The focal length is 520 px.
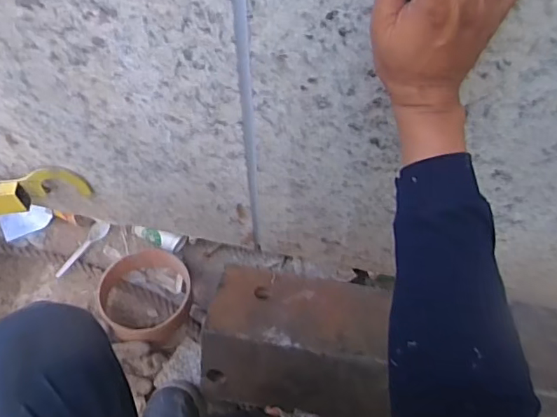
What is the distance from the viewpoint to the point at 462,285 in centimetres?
38.2

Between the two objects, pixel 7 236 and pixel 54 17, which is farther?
pixel 7 236

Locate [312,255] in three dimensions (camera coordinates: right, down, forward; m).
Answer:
(0.059, 0.080, 0.884)

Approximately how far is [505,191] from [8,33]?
57.5cm

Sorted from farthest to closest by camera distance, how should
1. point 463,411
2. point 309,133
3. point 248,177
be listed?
point 248,177
point 309,133
point 463,411

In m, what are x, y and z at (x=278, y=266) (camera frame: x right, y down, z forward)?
(0.000, 0.109, 0.966)

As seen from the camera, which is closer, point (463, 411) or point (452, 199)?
point (463, 411)

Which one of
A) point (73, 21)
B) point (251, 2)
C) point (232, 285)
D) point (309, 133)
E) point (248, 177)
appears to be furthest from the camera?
point (232, 285)

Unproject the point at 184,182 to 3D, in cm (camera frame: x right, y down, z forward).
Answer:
(-13.6, -3.7, 75.0)

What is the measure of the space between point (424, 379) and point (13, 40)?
0.526m

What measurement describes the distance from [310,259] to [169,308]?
284 millimetres

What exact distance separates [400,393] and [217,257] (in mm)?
662

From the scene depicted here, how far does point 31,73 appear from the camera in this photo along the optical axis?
0.598 meters

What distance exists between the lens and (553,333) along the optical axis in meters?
0.801

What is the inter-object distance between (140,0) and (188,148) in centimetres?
23.2

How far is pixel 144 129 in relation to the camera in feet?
2.129

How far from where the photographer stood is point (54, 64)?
1.877 feet

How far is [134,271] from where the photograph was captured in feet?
3.269

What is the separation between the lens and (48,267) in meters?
1.002

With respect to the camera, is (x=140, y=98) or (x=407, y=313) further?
(x=140, y=98)

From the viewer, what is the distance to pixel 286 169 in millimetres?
661

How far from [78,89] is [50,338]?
292 mm

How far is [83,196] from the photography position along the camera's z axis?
0.859m
